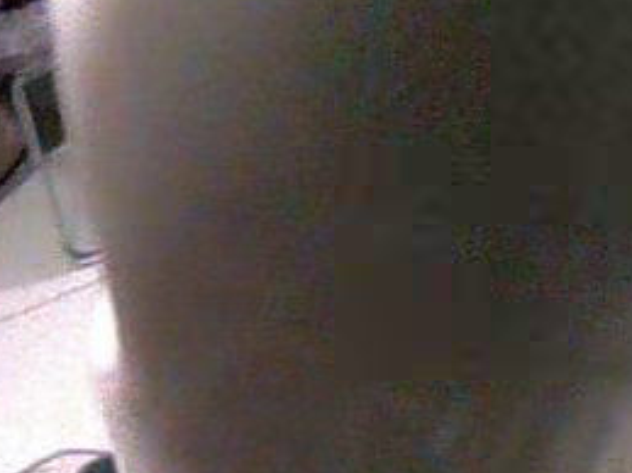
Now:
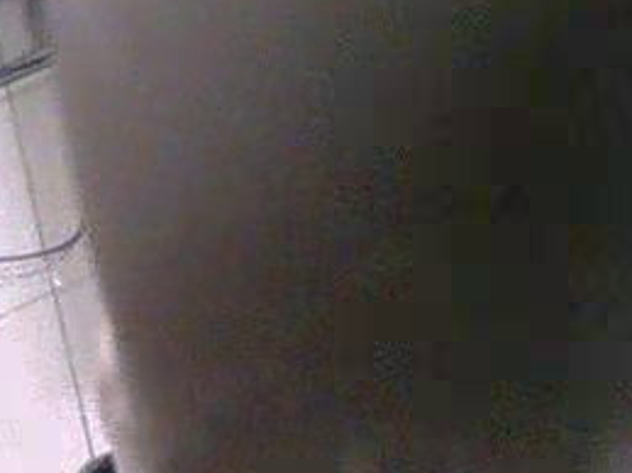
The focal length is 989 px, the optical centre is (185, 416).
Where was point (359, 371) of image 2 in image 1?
moved
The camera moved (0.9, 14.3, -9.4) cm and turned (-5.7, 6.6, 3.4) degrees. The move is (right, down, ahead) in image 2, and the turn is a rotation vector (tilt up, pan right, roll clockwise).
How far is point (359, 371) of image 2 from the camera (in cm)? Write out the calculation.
Same point in image 1: it moved, so can't triangulate
Estimated depth ≈ 5.4 cm
